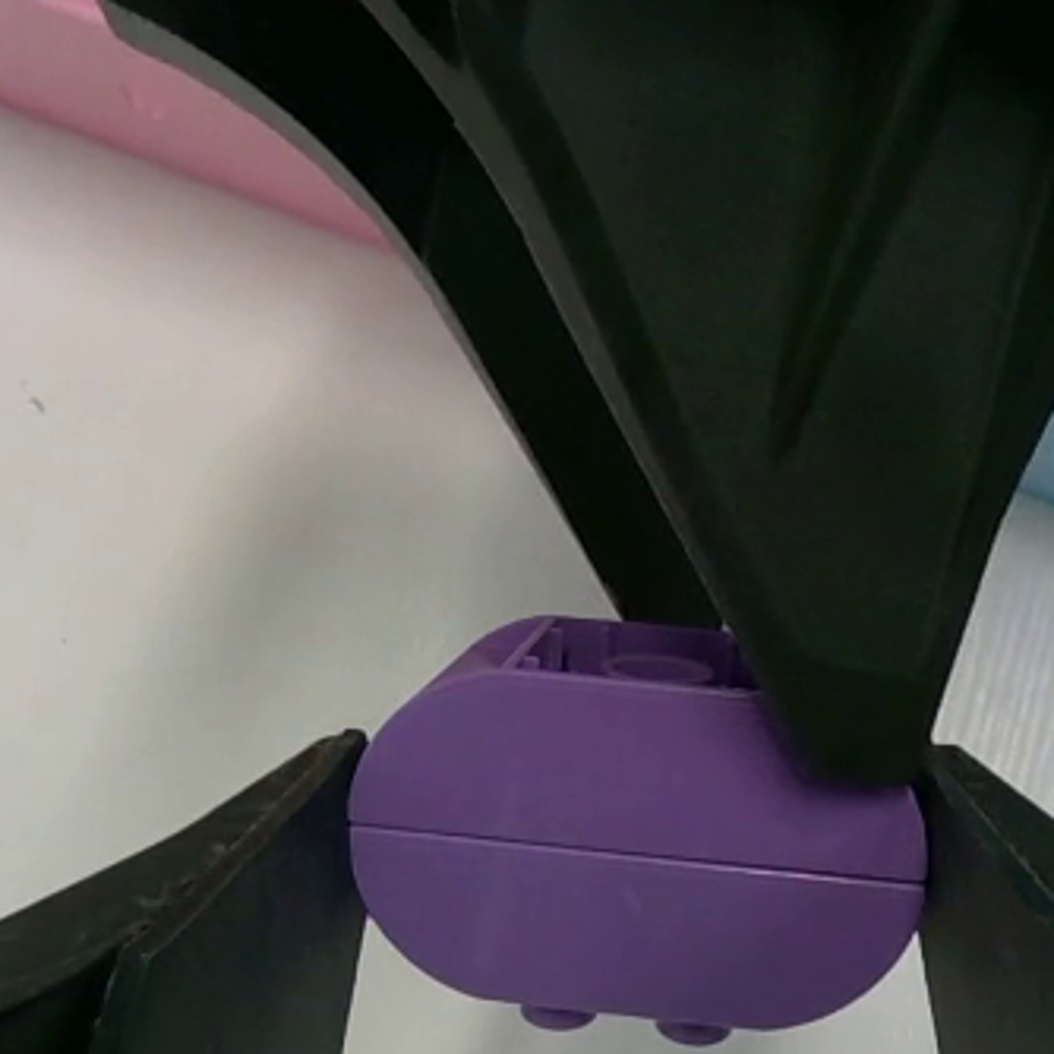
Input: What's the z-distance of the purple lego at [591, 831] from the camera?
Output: 13.1 centimetres.
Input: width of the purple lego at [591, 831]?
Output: 6.1 centimetres.
